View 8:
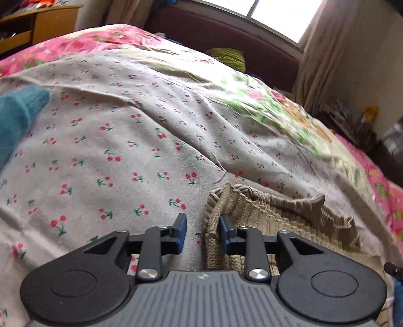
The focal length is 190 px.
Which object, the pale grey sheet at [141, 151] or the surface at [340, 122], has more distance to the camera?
the surface at [340, 122]
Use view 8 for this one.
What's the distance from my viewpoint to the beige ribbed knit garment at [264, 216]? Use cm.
18.6 cm
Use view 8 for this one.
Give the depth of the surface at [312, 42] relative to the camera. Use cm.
123.4 cm
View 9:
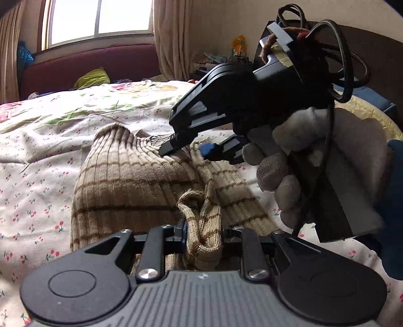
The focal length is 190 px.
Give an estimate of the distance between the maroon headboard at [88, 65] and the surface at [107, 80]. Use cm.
35.7 cm
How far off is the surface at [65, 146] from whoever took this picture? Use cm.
28.8 cm
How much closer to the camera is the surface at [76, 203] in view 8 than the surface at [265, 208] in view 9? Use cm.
11.8 cm
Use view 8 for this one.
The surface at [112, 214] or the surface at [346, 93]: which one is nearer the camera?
the surface at [112, 214]
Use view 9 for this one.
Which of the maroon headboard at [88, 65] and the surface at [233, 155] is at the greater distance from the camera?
the maroon headboard at [88, 65]
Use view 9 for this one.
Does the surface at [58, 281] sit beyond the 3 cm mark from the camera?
yes
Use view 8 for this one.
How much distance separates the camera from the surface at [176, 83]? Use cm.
33.7 cm
